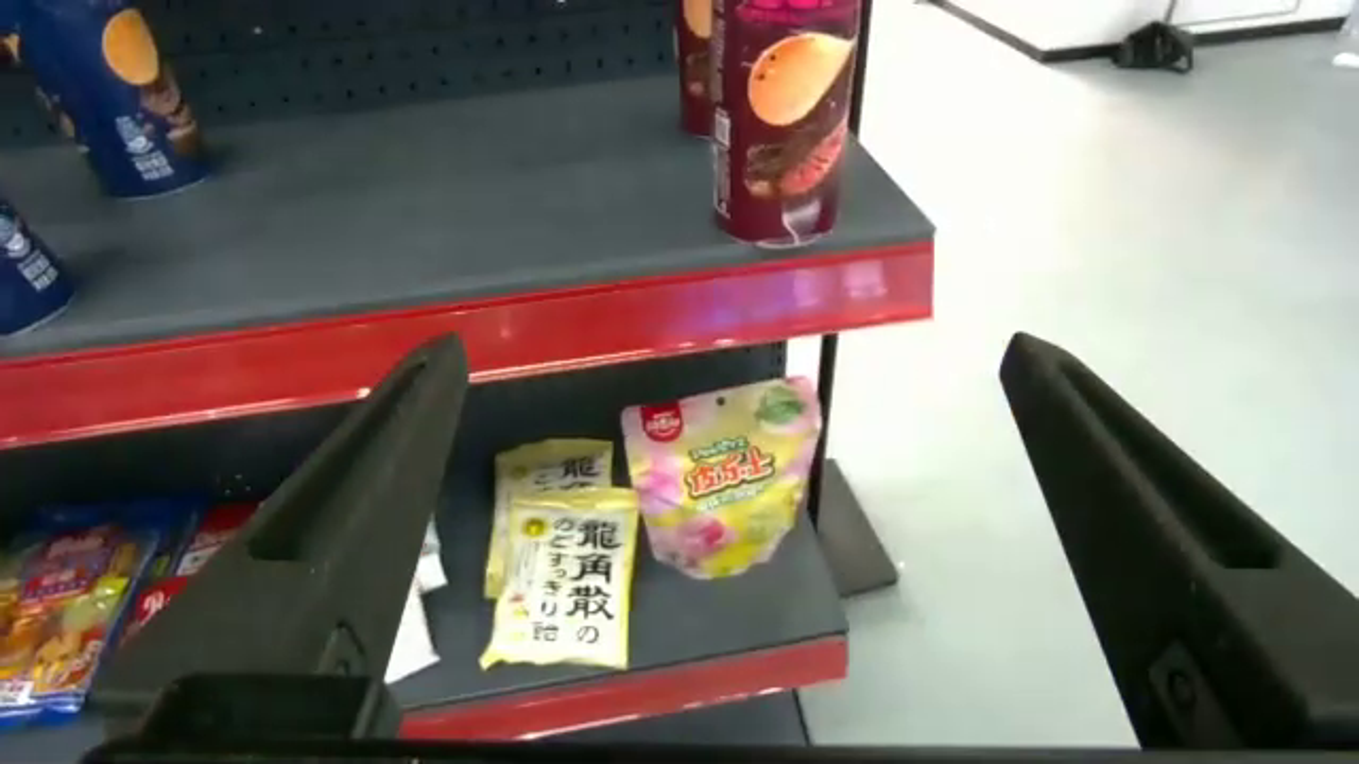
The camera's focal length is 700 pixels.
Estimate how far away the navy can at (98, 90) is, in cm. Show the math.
Actual size ≈ 7.0 cm
Opposite edges: (53, 117), (159, 55)
Apparent size = √((159 − 53)² + (117 − 55)²) = 123 px
Depth = focal length × actual size ÷ apparent size = 700 × 7.0 ÷ 123 = 39.8 cm
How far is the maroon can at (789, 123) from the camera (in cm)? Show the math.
Actual size ≈ 5.9 cm
Opposite edges: (714, 123), (846, 123)
Apparent size = 846 − 714 = 132 px
Depth = focal length × actual size ÷ apparent size = 700 × 5.9 ÷ 132 = 31.3 cm
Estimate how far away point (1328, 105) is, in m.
2.59
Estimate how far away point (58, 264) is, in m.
0.34
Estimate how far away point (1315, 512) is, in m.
1.35
